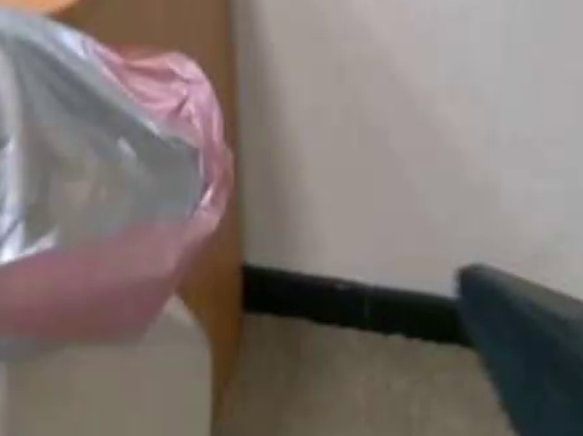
- the depth at point (353, 387)? Answer in a sentence.
- The depth is 77.6 centimetres.
- Tell me the distance from the camera to point (266, 262). Tell me briefly.
- 82.7 centimetres or so.
- Which one is closer to the lens, point (401, 242) or point (574, 48), in this image? Tell me briefly.
- point (574, 48)
- How far from the camera would you say point (382, 165) is? Tell me briefly.
- 73.0 centimetres or so.
